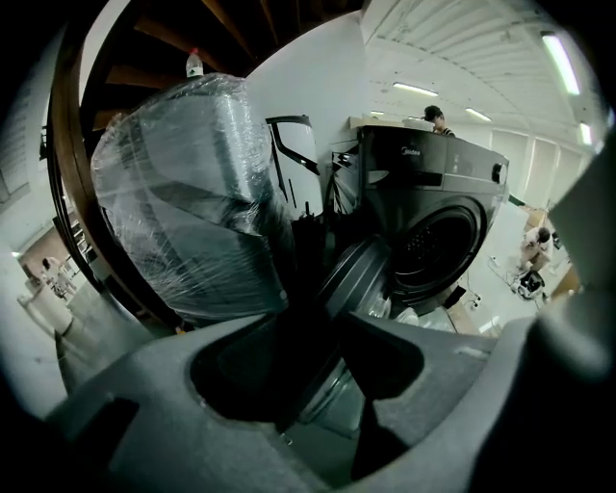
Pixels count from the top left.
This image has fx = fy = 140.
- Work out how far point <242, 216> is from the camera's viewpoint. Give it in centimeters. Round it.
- 39 cm.
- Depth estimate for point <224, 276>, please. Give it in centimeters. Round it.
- 42 cm.
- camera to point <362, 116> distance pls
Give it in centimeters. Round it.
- 123 cm.
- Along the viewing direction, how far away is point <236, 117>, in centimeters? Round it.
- 29 cm.
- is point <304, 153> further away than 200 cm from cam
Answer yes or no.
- No.
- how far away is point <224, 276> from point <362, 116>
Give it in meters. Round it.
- 1.88 m.
